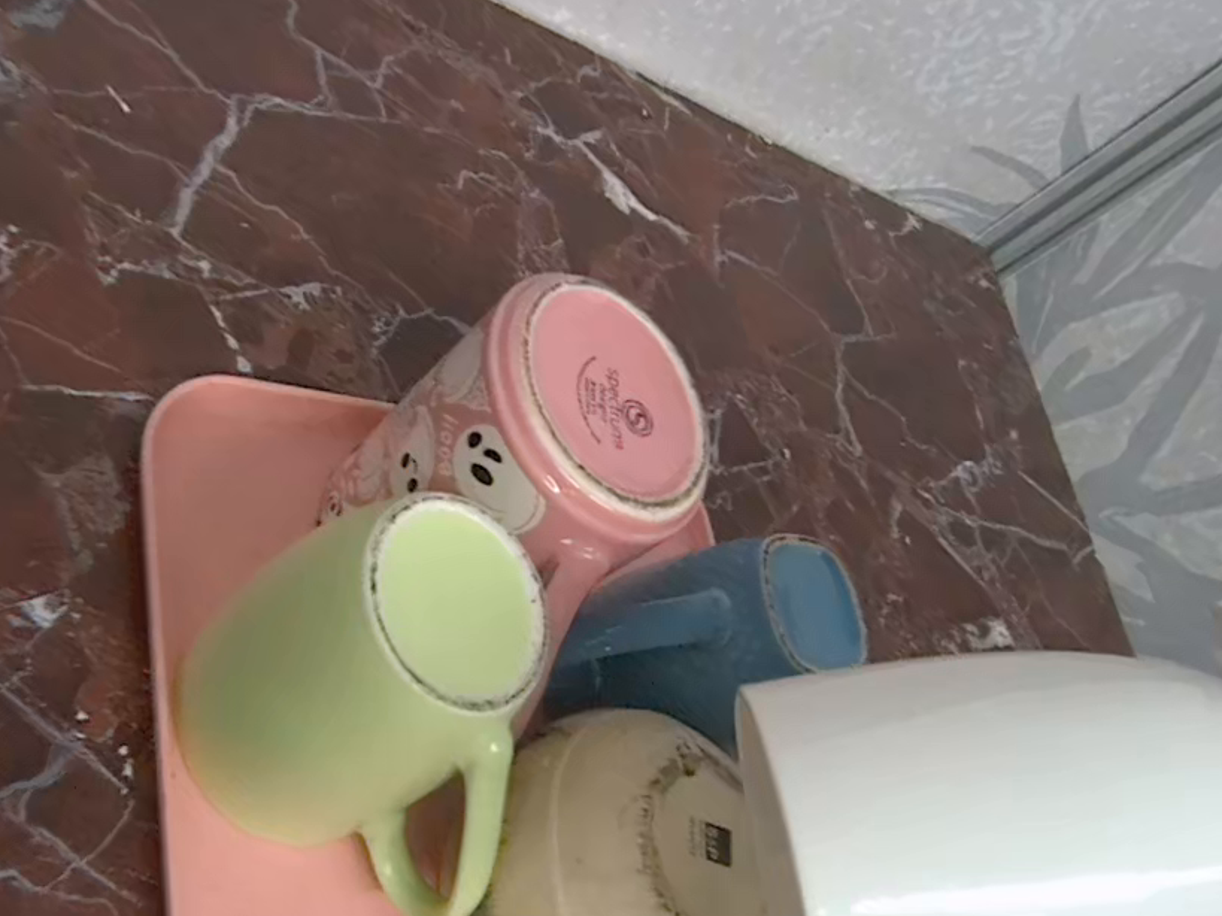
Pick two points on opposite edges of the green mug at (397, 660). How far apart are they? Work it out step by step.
Physical span ≈ 11.4 cm
Endpoints: (298, 845), (479, 509)
Span in pixels = √((479 − 298)² + (845 − 509)²) = 382 px
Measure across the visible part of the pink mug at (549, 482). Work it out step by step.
Physical span ≈ 8.0 cm
Endpoints: (434, 368), (628, 560)
Span in pixels = √((628 − 434)² + (560 − 368)²) = 273 px
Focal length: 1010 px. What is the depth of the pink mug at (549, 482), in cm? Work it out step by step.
Depth = focal length × physical span ÷ span in pixels = 1010 × 8.0 ÷ 273 = 29.6 cm
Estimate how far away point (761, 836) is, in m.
0.226
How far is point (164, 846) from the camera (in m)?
0.295
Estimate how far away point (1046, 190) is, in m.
0.828
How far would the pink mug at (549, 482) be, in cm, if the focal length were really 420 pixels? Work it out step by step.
Depth = focal length × physical span ÷ span in pixels = 420 × 8.0 ÷ 273 = 12.3 cm
